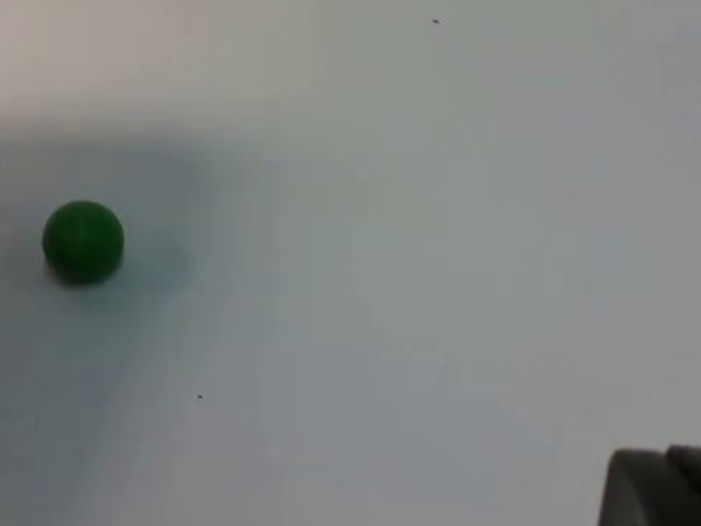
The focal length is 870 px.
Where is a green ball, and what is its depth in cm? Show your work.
Position in the image: (82, 234)
Endpoints: (82, 201), (82, 283)
Span in pixels = 283 - 201 = 82 px
Physical span: about 4.5 cm
Distance from the camera = focal length * physical span / span in pixels = 870 * 4.5 / 82 = 47.7 cm
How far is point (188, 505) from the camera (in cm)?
40.1
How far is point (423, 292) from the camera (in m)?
0.486
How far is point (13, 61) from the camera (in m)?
0.631
